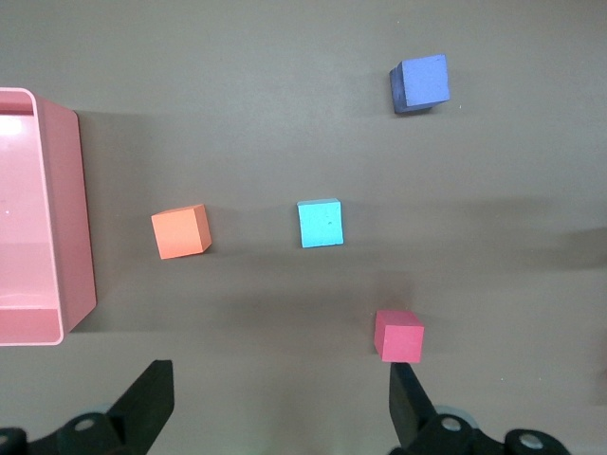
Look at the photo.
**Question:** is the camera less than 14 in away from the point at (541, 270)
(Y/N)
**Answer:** N.

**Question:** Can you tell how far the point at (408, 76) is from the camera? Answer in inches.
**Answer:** 18.8 in.

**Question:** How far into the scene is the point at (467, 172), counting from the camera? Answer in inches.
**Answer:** 22.2 in.

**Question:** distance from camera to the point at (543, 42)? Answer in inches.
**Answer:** 21.1 in.

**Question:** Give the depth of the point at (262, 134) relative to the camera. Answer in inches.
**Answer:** 21.3 in.

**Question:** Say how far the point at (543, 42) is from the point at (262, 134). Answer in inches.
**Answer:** 17.1 in.

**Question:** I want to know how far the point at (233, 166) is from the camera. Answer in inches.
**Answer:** 21.6 in.

